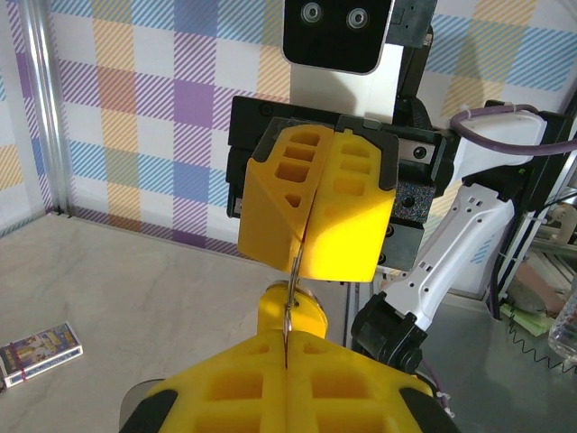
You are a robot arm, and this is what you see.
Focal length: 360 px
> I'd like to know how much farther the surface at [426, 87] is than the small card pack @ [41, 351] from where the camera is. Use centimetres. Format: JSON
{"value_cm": 16}
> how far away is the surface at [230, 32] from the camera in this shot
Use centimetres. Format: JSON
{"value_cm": 66}
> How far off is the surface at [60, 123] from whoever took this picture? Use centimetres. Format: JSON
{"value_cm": 80}
